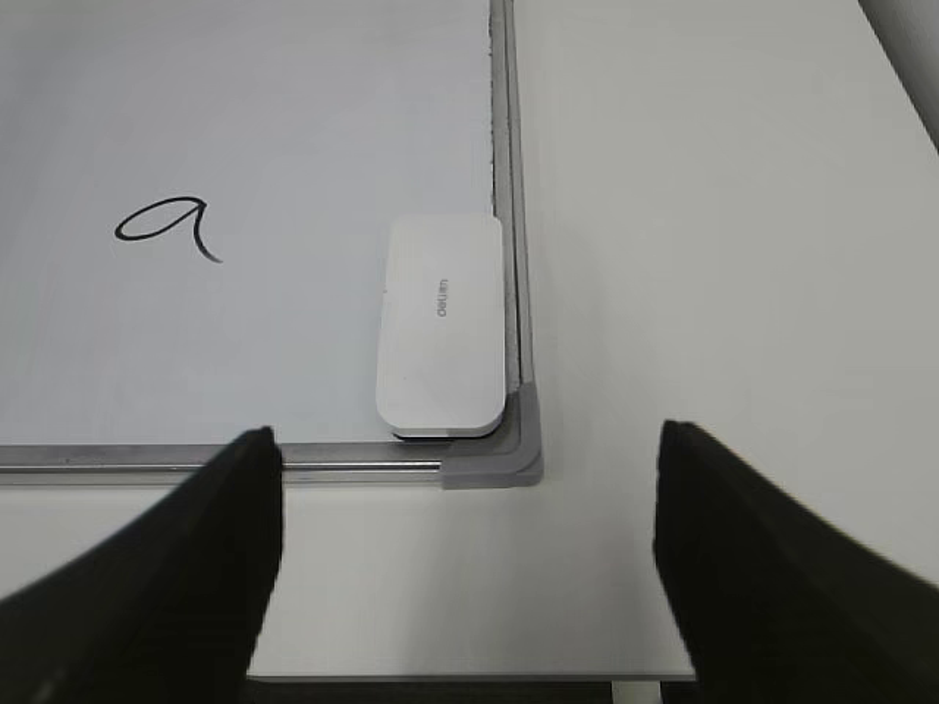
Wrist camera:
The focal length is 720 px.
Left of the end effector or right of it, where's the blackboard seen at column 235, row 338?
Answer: left
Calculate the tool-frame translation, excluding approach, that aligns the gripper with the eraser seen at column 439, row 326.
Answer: left 0.009 meters; down 0.071 meters
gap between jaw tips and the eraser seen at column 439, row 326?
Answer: around 0.228 meters
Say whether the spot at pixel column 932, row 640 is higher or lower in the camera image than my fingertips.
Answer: lower
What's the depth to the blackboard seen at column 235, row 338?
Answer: around 0.386 meters
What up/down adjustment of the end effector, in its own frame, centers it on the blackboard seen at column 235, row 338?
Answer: down 0.093 meters
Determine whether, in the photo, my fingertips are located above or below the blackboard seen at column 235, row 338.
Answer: below
